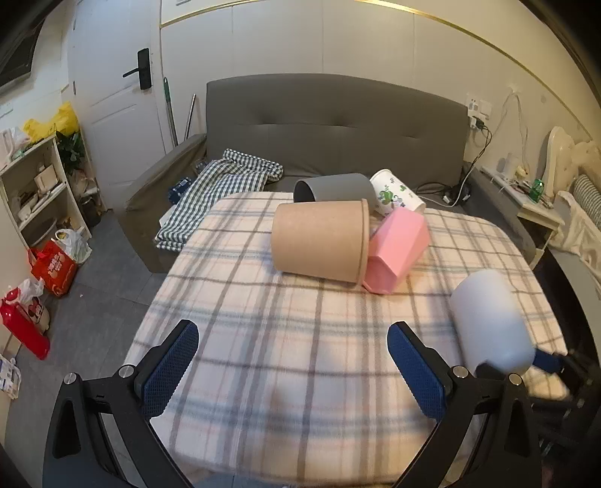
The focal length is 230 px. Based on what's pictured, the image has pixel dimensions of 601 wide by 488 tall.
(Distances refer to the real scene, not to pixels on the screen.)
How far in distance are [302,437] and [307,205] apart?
8.03 inches

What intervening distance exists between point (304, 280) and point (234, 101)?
901 millimetres

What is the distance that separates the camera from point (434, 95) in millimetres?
641

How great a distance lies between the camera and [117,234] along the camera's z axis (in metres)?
1.186

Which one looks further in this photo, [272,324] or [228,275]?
[228,275]

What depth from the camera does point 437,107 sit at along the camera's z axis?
0.659 metres

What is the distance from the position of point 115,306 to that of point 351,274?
1.055m

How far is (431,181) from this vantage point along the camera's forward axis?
0.838 m

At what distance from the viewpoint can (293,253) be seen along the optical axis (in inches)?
8.44

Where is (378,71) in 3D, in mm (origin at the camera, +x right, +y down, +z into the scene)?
(366, -785, 693)

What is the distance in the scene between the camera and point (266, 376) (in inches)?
6.75

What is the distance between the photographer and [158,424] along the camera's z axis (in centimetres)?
12.9

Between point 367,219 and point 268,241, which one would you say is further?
point 268,241

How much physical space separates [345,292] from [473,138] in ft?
3.874

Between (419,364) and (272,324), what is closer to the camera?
(419,364)

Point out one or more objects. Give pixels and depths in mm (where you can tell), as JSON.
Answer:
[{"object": "pink box", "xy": [398, 248], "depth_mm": 214}, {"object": "plaid table", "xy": [282, 338], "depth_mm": 199}, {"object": "brown paper cup", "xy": [319, 240], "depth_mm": 203}, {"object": "grey sofa", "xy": [338, 124], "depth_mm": 791}, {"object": "shelf", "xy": [37, 188]}, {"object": "grey cup", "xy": [334, 188], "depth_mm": 279}]

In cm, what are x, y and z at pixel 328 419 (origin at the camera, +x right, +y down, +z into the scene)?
(2.7, 12.4, 14.4)

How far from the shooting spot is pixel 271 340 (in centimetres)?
19.7
